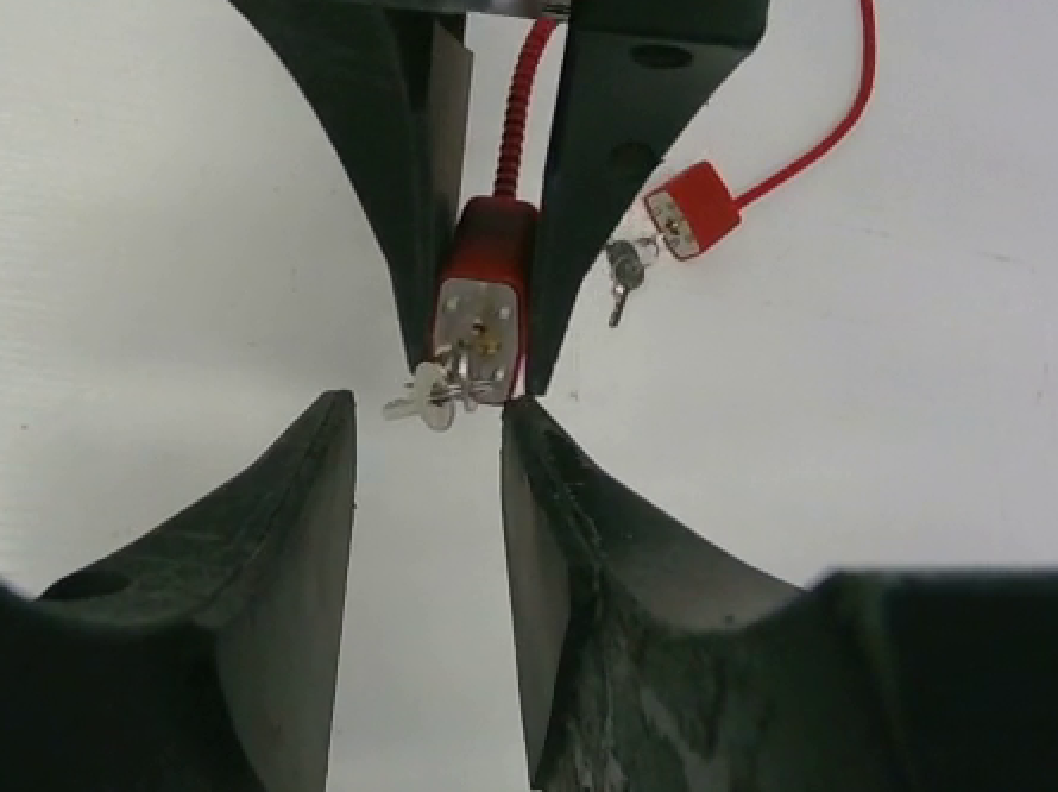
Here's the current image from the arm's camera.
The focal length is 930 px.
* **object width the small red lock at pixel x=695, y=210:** 3.5 centimetres
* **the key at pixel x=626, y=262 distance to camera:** 39.7 centimetres
